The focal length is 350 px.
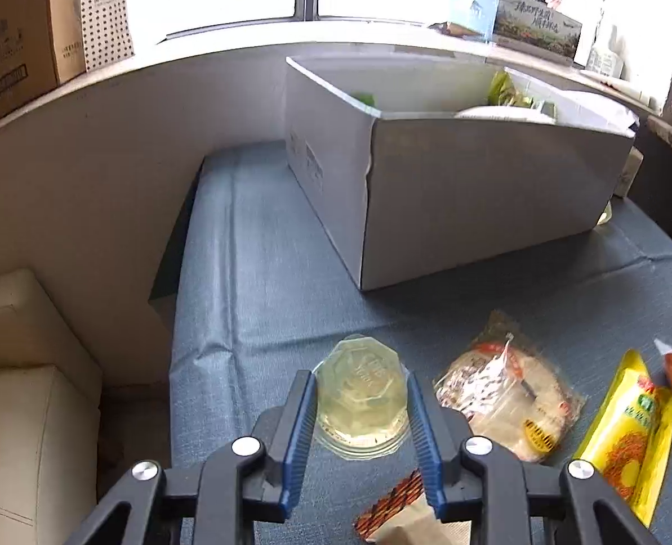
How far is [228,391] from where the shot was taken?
177mm

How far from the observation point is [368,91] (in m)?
0.332

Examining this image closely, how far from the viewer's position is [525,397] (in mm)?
152

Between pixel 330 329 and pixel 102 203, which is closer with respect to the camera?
pixel 330 329

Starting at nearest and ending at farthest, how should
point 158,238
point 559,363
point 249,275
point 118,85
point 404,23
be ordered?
point 559,363 → point 249,275 → point 118,85 → point 158,238 → point 404,23

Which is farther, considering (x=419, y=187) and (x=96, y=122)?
(x=96, y=122)

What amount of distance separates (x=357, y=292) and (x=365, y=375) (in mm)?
122

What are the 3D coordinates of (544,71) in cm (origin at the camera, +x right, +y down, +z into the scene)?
(31.8, -32.6, 40.5)

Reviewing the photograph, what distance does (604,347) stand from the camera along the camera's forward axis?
19.4 centimetres

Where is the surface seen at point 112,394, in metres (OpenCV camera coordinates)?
(-0.592, 0.305, 0.727)

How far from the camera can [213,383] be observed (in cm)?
18.0

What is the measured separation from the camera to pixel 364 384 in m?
0.109

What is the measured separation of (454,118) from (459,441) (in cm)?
15.3

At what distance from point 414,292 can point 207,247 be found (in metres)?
0.165

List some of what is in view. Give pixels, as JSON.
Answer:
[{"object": "clear jelly cup", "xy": [360, 400]}]

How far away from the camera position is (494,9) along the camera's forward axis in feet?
1.864

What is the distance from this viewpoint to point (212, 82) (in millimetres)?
350

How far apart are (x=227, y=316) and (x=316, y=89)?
16.3 centimetres
